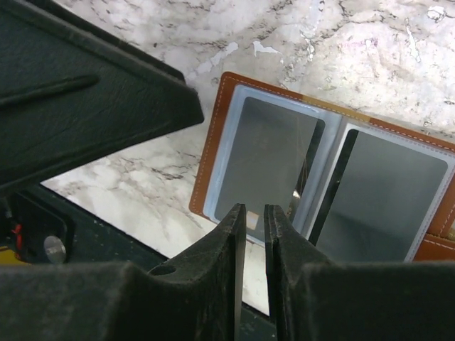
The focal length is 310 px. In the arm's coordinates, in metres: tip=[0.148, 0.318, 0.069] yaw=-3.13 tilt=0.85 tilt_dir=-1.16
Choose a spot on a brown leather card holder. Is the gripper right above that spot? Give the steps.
Brown leather card holder: pixel (369, 172)
Going straight down, the gripper lands at: (288, 195)
Gap right in the picture ≈ 0.047 m
Gap up in the picture ≈ 0.016 m
Picture right, in the arm's axes = (cos(yaw), sin(yaw)) = (cos(-3.13), sin(-3.13)) = (-1.000, -0.012)
Picture up, in the arm's axes = (-sin(yaw), cos(yaw)) = (0.012, -1.000)
Move = gap right · picture right + gap up · picture up = 0.047 · (-1.000, -0.012) + 0.016 · (0.012, -1.000) = (-0.047, -0.017) m
Target = tip + move = (0.148, 0.318) + (-0.047, -0.017) = (0.101, 0.301) m
Distance to move = √((-0.047)² + (-0.017)²) = 0.050 m
Lined up (within 0.02 m)? 0.050 ≥ 0.02, so no
